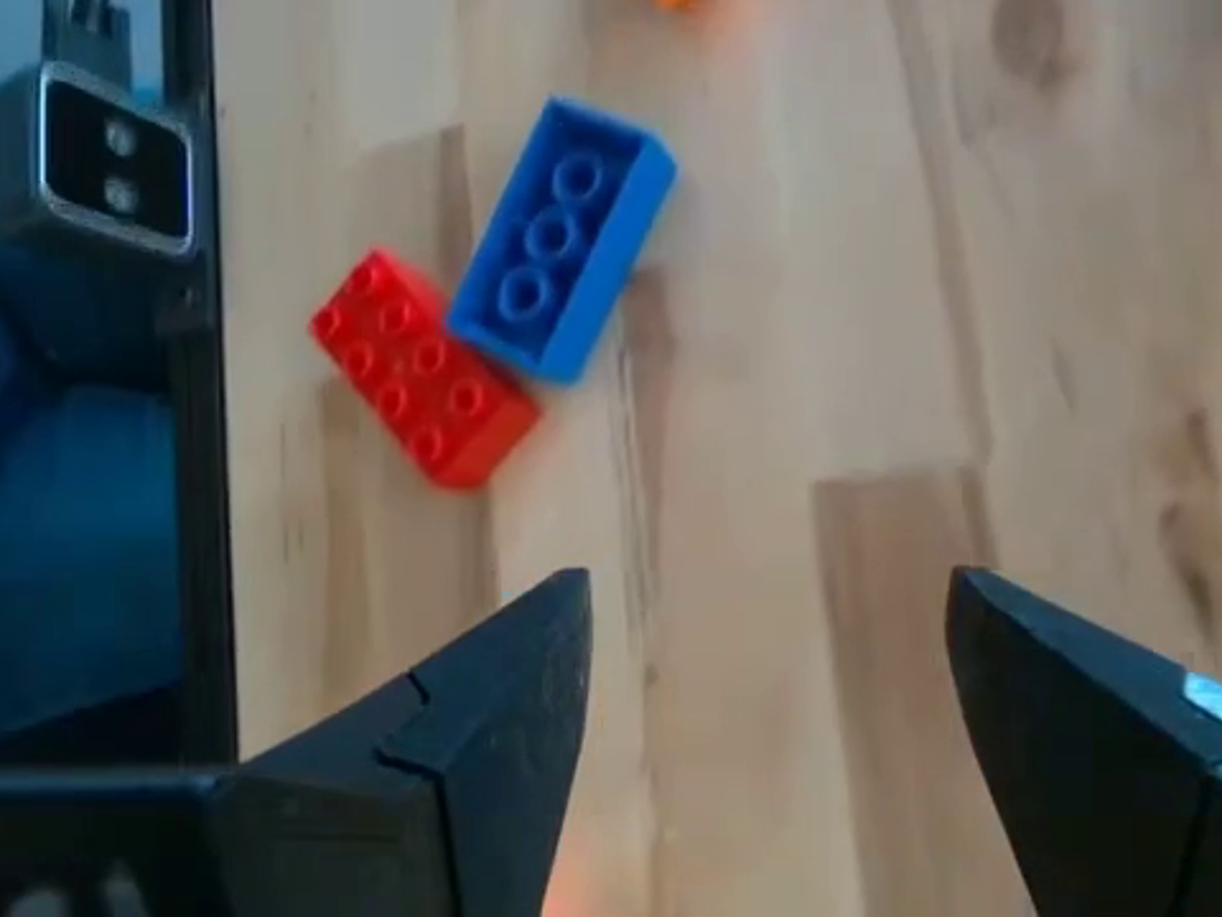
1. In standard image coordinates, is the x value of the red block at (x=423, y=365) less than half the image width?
Yes.
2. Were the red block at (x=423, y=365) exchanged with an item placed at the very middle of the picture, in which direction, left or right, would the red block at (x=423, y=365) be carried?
Right.
